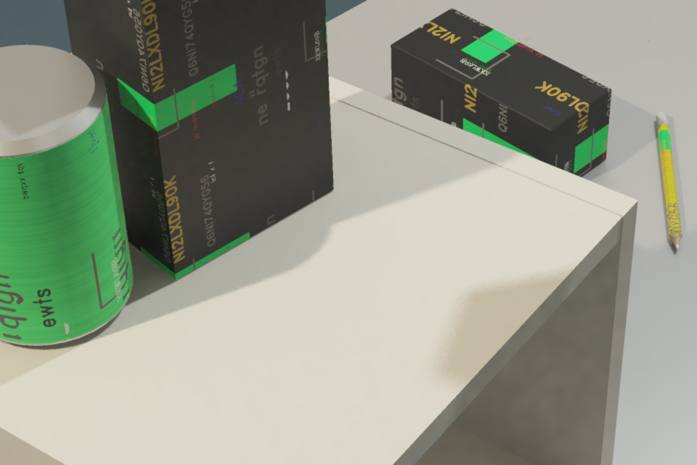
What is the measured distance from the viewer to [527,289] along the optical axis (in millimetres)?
785

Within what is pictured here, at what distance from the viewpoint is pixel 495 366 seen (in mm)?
760

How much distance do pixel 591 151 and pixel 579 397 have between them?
29.1 cm

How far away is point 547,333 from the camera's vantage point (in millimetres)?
897

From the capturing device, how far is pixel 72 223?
28.60 inches

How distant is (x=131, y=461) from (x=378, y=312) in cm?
13.0

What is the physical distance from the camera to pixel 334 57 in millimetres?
1282

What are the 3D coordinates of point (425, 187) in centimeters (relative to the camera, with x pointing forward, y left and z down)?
(84.1, -3.6, -2.1)

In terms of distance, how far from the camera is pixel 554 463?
0.952 meters

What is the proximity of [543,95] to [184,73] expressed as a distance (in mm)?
450

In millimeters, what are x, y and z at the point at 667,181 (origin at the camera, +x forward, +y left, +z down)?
(1153, -205, -33)

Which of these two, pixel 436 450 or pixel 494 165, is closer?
pixel 494 165

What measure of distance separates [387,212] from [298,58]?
3.61 inches

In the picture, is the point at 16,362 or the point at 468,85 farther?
the point at 468,85

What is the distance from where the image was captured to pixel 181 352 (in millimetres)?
761

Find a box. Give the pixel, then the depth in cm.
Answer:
(502, 91), 114.6 cm

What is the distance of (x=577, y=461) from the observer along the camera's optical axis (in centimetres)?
93.9

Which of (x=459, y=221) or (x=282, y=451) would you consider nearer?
(x=282, y=451)
